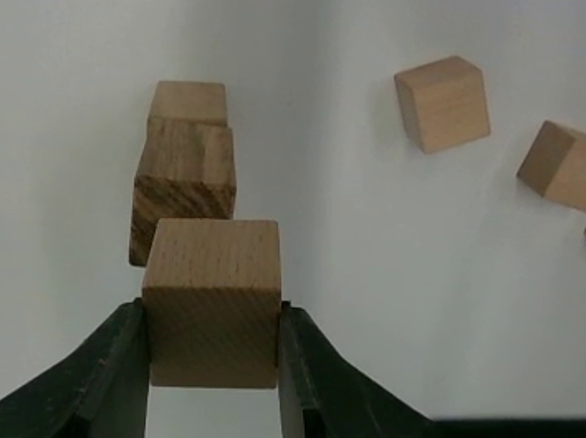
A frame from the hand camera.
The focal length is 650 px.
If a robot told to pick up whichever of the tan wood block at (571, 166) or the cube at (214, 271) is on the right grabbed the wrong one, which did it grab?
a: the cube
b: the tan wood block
a
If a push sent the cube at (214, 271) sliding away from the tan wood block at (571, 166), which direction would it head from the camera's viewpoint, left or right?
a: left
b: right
a
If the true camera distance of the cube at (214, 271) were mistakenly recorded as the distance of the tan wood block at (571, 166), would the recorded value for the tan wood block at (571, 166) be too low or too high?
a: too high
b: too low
b
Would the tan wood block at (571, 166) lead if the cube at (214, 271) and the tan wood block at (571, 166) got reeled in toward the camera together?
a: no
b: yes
a
